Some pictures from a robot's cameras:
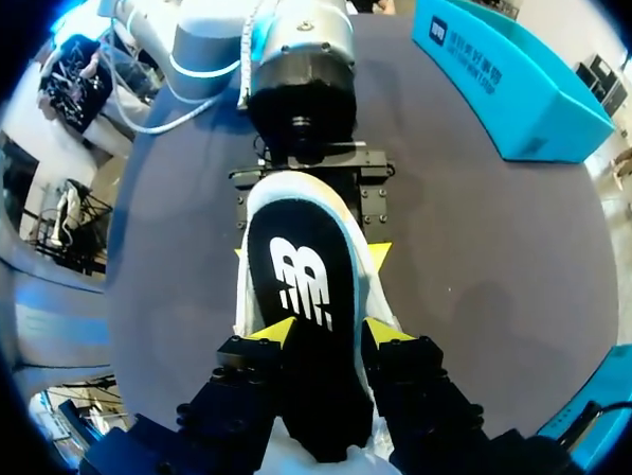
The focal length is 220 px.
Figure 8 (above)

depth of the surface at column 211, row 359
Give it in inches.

Seen from the camera, the surface at column 211, row 359 lies at a depth of 7.7 inches.

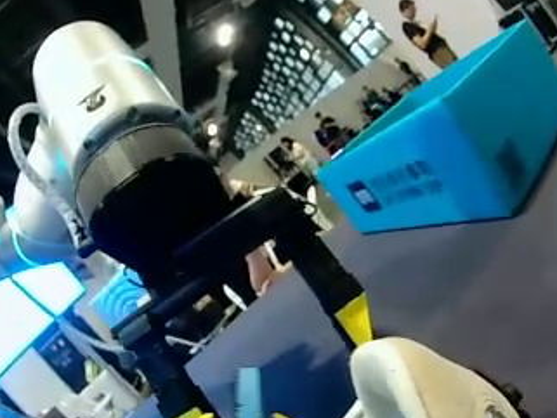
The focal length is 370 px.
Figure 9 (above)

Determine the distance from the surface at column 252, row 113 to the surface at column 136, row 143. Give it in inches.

In the real scene, the surface at column 252, row 113 and the surface at column 136, row 143 are separated by 335.2 inches, point to point.

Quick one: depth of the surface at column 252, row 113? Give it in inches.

The image puts the surface at column 252, row 113 at a depth of 330.5 inches.

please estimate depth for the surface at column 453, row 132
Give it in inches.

The surface at column 453, row 132 sits 12.9 inches from the camera.

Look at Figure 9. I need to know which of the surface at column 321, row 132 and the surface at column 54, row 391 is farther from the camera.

When the surface at column 321, row 132 and the surface at column 54, row 391 are compared by camera distance, the farther is the surface at column 321, row 132.

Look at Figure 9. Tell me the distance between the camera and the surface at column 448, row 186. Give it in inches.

Relative to the camera, the surface at column 448, row 186 sits at a depth of 15.2 inches.

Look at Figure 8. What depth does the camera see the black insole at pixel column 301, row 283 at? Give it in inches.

The depth of the black insole at pixel column 301, row 283 is 4.6 inches.

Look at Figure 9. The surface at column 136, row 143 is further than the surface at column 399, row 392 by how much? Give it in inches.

Along the optical axis, the surface at column 136, row 143 is offset behind the surface at column 399, row 392 by 4.0 inches.

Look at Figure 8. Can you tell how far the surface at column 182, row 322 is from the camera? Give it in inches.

Seen from the camera, the surface at column 182, row 322 lies at a depth of 8.3 inches.

